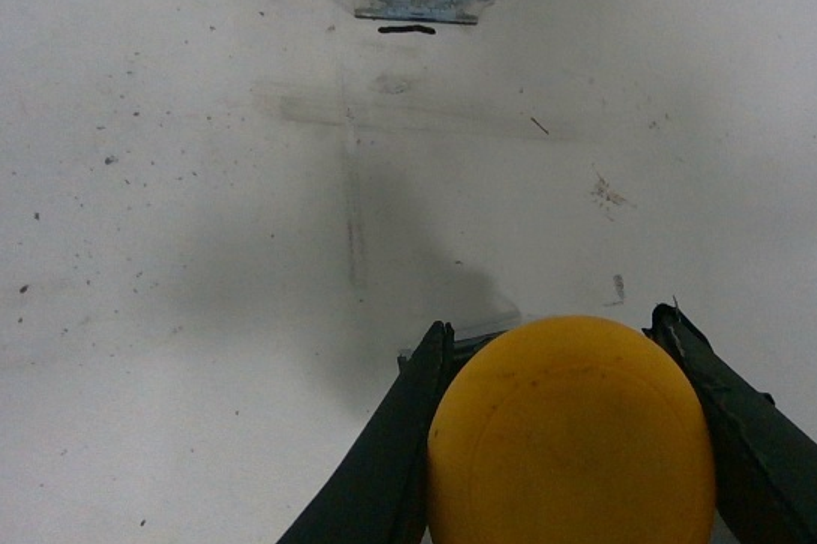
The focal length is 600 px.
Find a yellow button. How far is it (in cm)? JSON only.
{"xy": [571, 436], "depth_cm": 7.0}
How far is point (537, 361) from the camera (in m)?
0.073
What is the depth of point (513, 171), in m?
0.154
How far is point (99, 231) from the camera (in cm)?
13.6
